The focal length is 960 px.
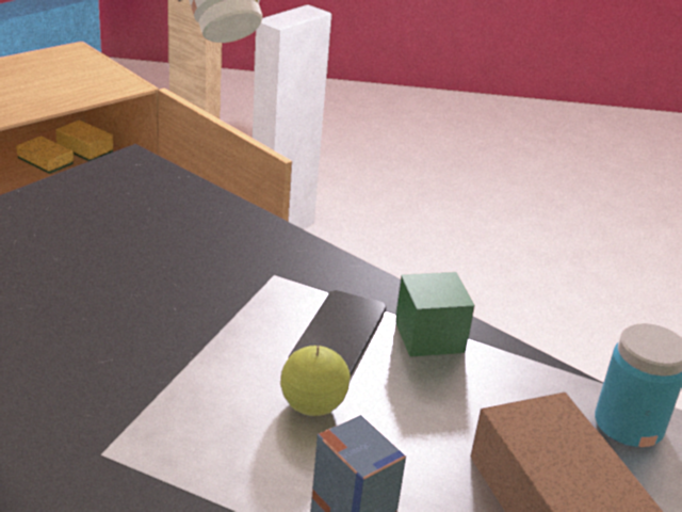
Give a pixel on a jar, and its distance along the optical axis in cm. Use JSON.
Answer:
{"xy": [640, 385], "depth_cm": 89.0}

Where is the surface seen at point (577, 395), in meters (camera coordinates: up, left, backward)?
(-0.144, -0.244, -0.993)

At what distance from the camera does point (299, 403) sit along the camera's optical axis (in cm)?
90.4

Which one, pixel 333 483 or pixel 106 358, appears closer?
pixel 333 483

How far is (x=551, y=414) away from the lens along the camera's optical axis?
2.856 ft

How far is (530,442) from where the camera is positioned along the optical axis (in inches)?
32.96

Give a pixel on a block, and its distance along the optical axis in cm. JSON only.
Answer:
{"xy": [434, 314], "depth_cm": 99.8}

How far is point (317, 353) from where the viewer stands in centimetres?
91.0

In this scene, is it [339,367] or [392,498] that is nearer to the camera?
[392,498]

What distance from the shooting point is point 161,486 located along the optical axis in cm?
84.1

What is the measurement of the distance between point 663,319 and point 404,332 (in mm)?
1882

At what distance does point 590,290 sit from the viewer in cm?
281.2

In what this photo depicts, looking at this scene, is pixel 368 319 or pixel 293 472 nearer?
pixel 293 472

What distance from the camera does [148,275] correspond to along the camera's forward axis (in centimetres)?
111.1

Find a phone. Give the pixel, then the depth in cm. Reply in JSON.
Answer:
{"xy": [343, 325], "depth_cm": 104.6}

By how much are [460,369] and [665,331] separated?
8.35 inches

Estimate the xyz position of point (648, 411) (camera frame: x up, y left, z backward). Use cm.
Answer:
(-14.6, -28.9, -90.2)

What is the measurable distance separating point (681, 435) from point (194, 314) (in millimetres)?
522

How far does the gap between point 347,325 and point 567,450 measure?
30.1cm

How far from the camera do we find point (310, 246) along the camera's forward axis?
1192mm
